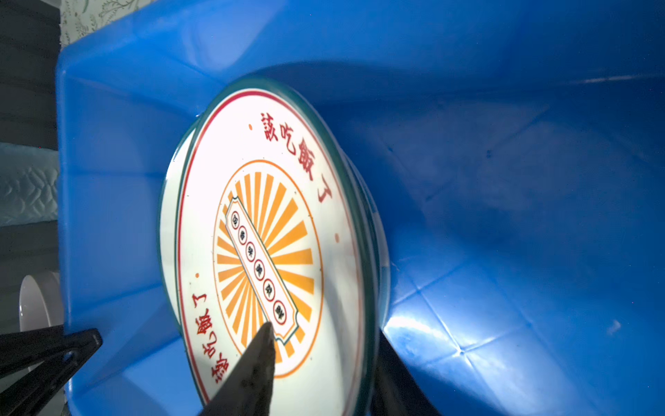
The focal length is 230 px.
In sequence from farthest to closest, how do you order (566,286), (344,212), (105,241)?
(105,241) > (566,286) > (344,212)

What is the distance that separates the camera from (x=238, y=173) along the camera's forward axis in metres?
0.146

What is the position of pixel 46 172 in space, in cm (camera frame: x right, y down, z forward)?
(-28.2, -2.9, 24.0)

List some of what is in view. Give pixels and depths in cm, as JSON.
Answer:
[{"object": "orange-sunburst plate", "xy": [259, 223], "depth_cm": 13.9}]

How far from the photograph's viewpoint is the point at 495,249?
120mm

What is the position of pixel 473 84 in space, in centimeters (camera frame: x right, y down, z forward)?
(7.4, -5.4, 11.3)

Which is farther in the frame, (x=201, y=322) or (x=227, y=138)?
(x=201, y=322)

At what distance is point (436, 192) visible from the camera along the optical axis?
0.132 metres

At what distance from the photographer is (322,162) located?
0.086 m

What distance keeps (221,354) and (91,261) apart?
119 mm

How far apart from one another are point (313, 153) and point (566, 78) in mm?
114

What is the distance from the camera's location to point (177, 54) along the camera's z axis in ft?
0.387

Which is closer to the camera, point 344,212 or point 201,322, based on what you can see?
point 344,212

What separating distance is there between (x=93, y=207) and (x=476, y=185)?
10.08 inches

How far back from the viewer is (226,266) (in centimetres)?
17.0

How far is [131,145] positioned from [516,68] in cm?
25.1

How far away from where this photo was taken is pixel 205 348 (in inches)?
6.95

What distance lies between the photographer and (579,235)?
0.343 feet
